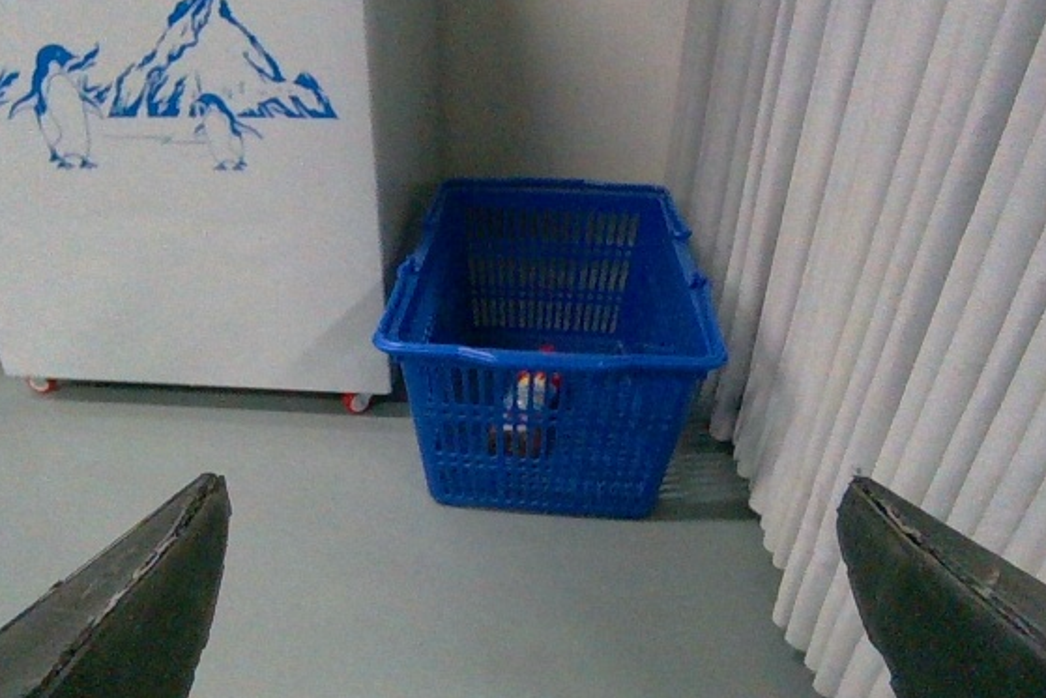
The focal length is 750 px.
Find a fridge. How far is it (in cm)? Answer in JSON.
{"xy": [163, 79], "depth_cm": 75.0}
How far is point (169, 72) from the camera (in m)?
0.745
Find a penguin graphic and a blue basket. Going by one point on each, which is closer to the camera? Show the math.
Penguin graphic: pixel (223, 130), depth ≈ 77.1 cm
Blue basket: pixel (551, 328), depth ≈ 113.5 cm
Compare the depths: 77.1 < 113.5
Closer to the camera: penguin graphic
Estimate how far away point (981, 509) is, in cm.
45.0
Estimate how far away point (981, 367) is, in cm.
44.5
